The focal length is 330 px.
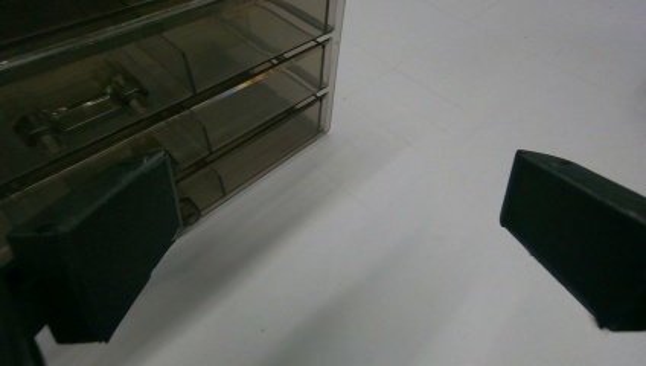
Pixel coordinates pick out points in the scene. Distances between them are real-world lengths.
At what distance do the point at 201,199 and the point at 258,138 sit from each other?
0.04m

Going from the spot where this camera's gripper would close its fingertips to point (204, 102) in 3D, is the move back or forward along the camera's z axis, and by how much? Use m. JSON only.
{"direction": "forward", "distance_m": 0.025}

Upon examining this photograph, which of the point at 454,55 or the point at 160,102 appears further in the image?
the point at 454,55

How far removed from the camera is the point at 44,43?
0.09 m

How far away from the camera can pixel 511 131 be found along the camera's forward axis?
23.6 centimetres

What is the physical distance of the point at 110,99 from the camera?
0.10m

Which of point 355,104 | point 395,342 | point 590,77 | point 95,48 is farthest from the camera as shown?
point 590,77

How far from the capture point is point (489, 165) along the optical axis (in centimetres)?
21.6

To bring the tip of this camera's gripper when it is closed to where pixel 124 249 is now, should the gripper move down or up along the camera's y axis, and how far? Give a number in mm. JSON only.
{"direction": "down", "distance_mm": 18}

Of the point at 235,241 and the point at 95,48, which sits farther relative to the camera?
the point at 235,241

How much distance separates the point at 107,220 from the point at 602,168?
0.28 meters

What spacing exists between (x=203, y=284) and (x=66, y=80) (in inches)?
3.99

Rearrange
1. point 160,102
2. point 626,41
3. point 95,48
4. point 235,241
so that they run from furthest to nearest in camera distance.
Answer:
point 626,41, point 235,241, point 160,102, point 95,48

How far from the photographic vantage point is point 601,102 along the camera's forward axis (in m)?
0.27

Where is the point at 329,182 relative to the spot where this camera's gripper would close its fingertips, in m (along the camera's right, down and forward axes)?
(-0.001, 0.004, 0.091)

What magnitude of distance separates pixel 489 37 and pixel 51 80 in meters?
0.34

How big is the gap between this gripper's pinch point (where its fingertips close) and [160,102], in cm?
6.9

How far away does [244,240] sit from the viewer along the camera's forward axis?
17.2 cm

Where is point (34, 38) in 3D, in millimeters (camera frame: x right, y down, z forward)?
(-76, -38, 86)

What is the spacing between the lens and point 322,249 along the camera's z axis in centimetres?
17.2

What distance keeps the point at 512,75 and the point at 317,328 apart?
10.24 inches

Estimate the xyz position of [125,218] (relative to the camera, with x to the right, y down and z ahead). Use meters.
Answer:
(-0.039, 0.007, 0.066)

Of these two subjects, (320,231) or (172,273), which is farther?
(320,231)

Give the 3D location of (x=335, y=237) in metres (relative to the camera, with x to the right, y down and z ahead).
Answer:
(0.007, 0.029, 0.177)

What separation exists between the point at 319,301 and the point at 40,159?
12.0 centimetres

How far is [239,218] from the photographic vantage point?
0.586 ft

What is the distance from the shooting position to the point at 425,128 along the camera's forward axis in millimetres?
231
